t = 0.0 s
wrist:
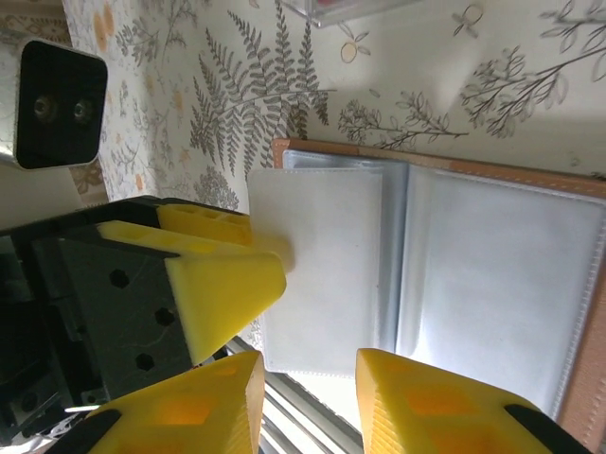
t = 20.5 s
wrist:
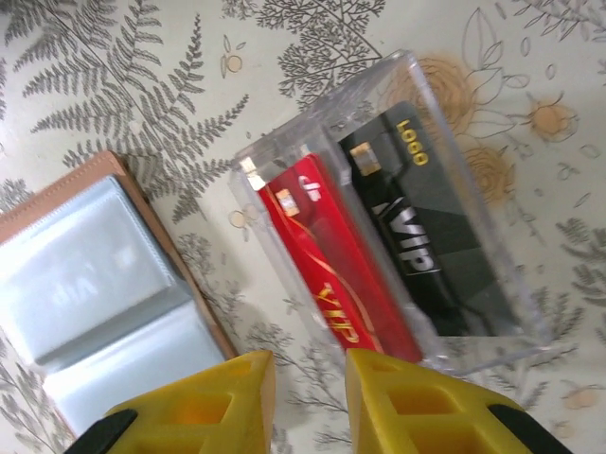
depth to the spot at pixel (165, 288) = 17.9 cm.
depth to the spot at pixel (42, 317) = 18.7 cm.
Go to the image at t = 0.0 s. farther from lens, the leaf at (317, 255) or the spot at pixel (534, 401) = The leaf at (317, 255).
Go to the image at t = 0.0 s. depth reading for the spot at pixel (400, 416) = 6.0 cm.
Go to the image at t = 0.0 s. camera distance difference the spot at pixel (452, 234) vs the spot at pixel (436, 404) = 5.6 cm.
